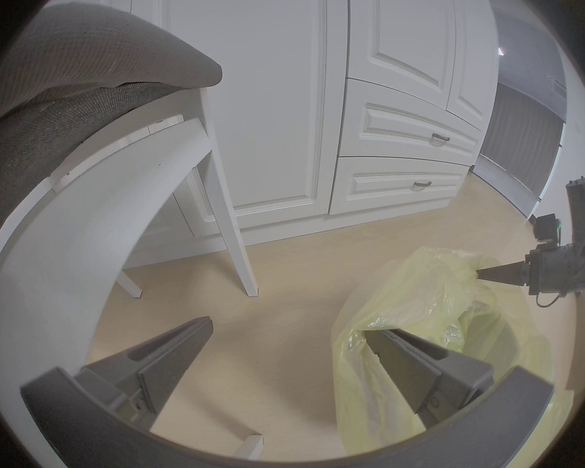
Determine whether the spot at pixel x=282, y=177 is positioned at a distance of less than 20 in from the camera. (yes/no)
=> Yes.
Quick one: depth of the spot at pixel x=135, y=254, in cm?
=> 40.3 cm.
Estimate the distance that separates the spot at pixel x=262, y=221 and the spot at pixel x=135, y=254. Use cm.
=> 43.4 cm.
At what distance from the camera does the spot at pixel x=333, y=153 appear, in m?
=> 0.378 m.
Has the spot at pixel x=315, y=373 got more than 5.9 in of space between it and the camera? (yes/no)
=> Yes.
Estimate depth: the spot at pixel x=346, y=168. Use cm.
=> 41.5 cm.
